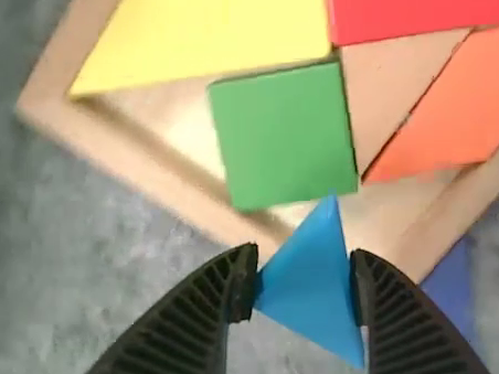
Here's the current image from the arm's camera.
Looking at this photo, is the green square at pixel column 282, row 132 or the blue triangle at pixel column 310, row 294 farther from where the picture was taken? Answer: the green square
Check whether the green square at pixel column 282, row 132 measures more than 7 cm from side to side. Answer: no
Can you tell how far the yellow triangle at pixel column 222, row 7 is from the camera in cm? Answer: approx. 12.6 cm
